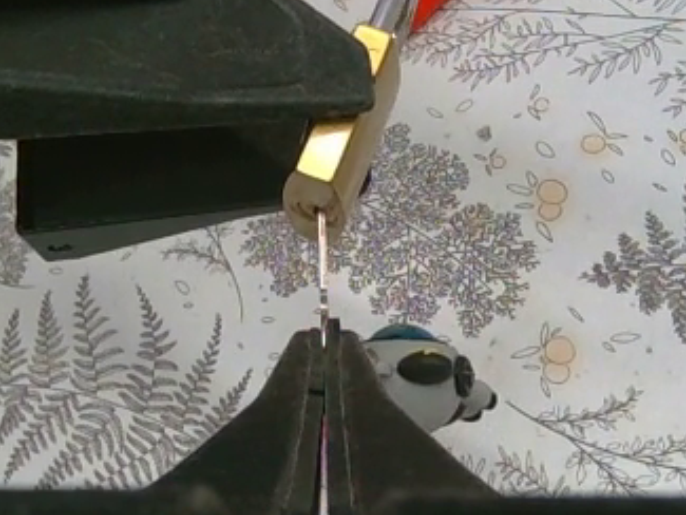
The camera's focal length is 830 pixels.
### Give the 3D distance separating point <1, 277> and point <64, 256>.
209 mm

### i need the depth for point <64, 256>
194 mm

### Which sits further from the lens, point <368, 53> or point <1, 256>?
Point <1, 256>

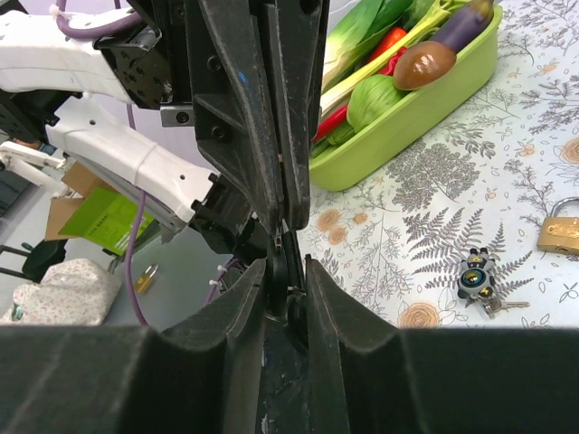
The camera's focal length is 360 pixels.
### Give the 3D distance separating point <368, 130> and point <373, 136>.
17 mm

### i need the depth for point <271, 300>
138 mm

### Which sits further from the lens, point <463, 46> or point <397, 278>?
Point <463, 46>

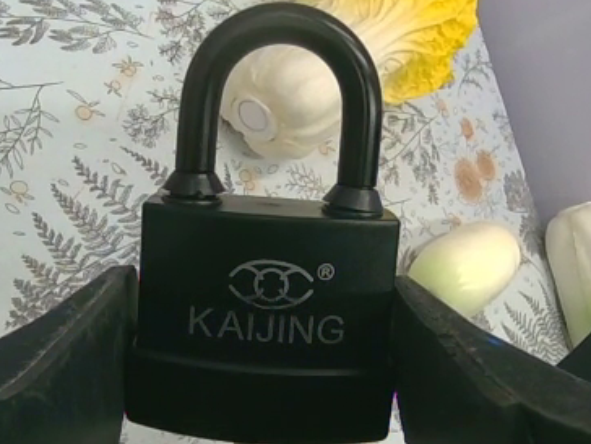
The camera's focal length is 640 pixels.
### Give the 3D distance separating point <332, 272> and point <573, 244>.
532 mm

### i need the depth for point <117, 428>
132 mm

### Which sits further from the lens, point <332, 272> or point <478, 137>?
Point <478, 137>

